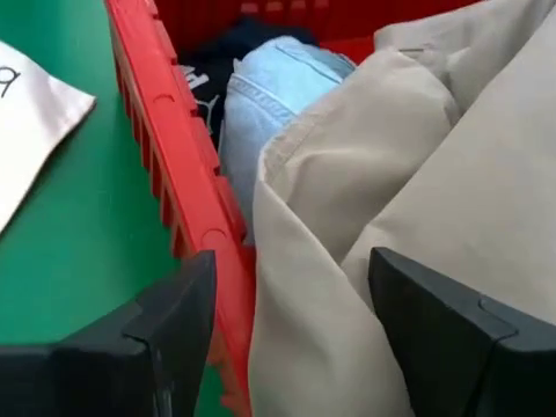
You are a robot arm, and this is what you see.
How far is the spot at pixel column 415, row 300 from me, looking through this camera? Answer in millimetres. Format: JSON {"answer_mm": 83}
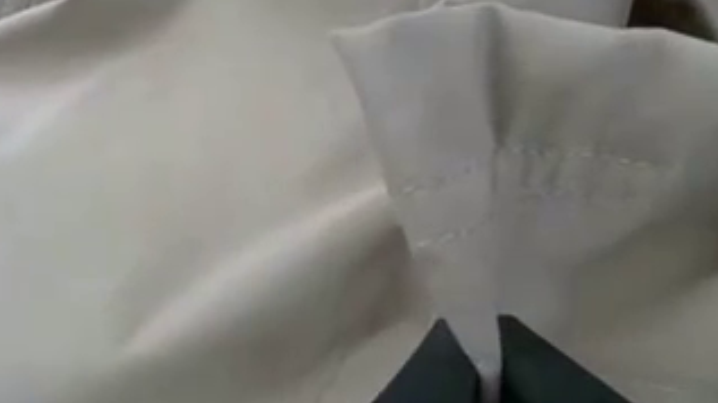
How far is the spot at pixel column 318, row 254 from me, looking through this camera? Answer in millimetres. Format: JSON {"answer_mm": 193}
